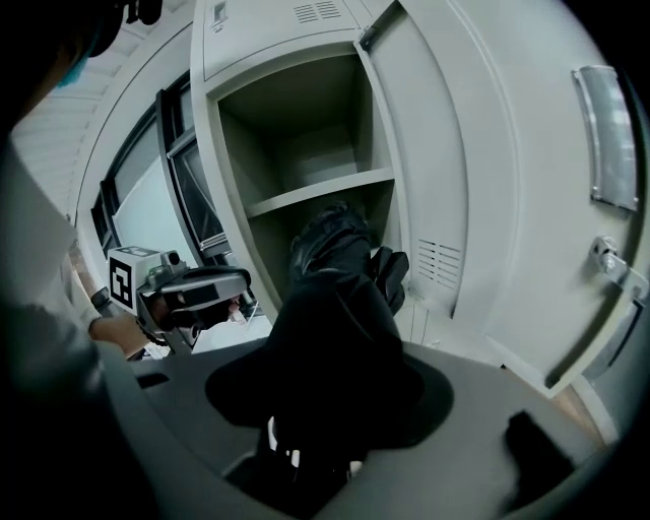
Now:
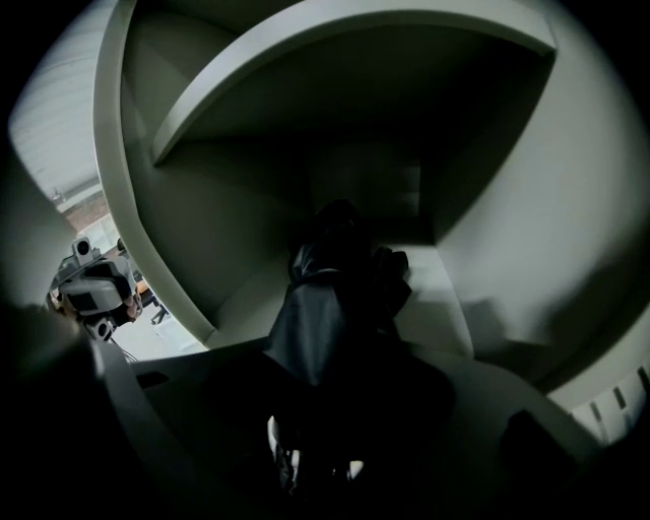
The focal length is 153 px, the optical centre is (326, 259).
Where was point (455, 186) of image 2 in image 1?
[380, 217]
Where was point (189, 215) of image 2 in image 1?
[260, 248]
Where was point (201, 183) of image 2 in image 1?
[261, 231]
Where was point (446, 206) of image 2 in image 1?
[379, 226]
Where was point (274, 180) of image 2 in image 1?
[283, 227]
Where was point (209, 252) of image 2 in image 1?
[269, 268]
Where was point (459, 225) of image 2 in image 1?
[385, 233]
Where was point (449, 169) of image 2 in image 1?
[376, 209]
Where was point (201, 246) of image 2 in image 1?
[266, 265]
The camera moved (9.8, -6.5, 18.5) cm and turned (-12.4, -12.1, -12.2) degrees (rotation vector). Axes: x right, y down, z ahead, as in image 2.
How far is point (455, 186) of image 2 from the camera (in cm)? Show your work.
Match in image 1: (380, 217)
Lens distortion: too large to triangulate
Estimated depth ≈ 14.1 cm
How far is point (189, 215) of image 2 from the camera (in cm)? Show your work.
Match in image 1: (260, 248)
Lens distortion: too large to triangulate
Estimated depth ≈ 13.8 cm
